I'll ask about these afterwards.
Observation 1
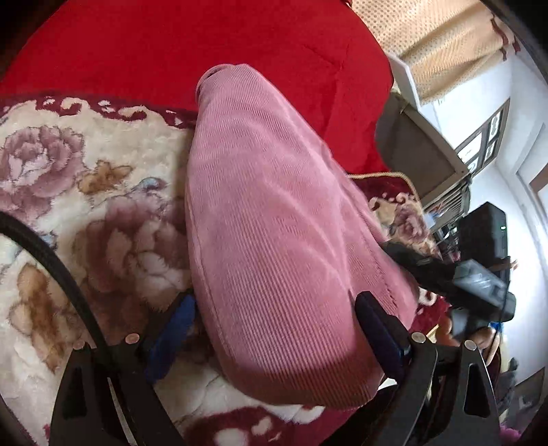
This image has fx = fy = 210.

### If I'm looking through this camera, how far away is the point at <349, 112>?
It's 48.9 cm away.

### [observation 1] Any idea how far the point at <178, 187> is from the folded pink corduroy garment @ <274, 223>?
Just about 13.6 cm.

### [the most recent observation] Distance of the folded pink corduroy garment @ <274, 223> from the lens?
I'd estimate 10.0 cm.

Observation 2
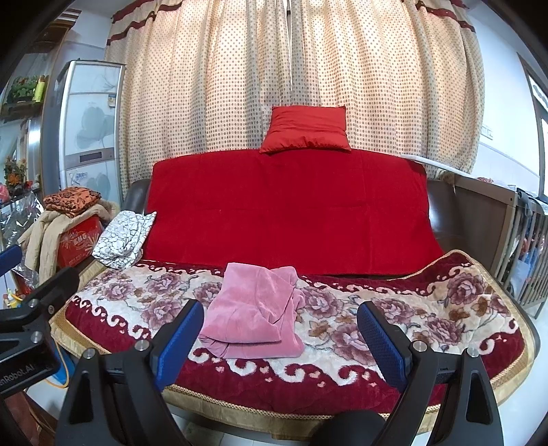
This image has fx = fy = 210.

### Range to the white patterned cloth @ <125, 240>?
Estimated at 79.1 cm.

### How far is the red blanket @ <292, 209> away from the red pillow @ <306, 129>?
It's about 41.6 cm.

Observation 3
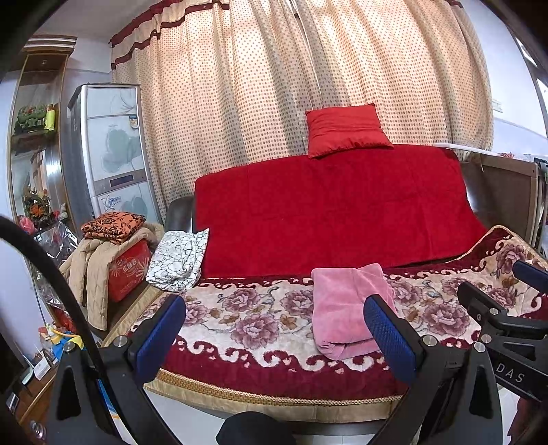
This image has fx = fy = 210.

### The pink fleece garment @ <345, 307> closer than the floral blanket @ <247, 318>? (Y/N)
Y

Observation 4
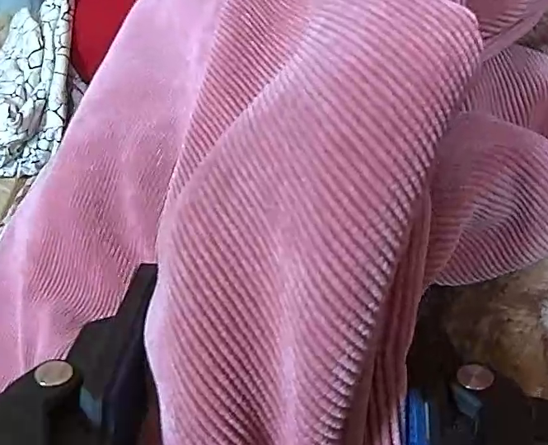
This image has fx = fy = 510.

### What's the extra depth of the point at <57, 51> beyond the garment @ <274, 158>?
66.6 cm farther.

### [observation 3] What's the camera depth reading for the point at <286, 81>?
96.4 cm, roughly.

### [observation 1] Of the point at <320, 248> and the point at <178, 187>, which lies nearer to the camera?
The point at <320, 248> is nearer.

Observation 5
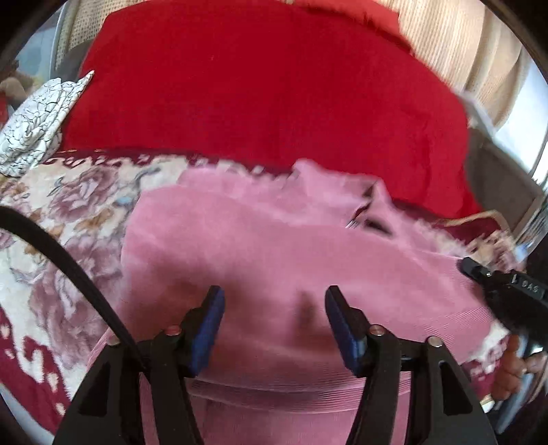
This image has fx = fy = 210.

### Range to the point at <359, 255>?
Depth: 18.6 cm.

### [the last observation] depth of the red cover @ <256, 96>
The camera is 37.7 cm from the red cover @ <256, 96>.

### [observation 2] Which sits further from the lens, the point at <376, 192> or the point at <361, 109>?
I'd go with the point at <361, 109>.

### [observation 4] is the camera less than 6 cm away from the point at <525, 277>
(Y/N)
N

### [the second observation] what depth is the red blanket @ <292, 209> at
It's 82.8 cm away.

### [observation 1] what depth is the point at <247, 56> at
I'd say 29.8 cm.

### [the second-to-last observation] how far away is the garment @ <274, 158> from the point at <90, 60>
approx 77.5 cm

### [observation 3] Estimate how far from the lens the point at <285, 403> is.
Somewhere near 35.4 cm.

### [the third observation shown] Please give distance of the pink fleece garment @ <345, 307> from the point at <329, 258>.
They're about 37.8 cm apart.

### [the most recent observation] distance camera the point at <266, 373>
It's roughly 10.6 cm from the lens.

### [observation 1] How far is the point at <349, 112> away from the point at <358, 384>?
They're about 61.5 cm apart.

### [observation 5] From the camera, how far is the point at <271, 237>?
About 18.3 cm.

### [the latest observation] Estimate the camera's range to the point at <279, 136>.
Roughly 40.1 cm.

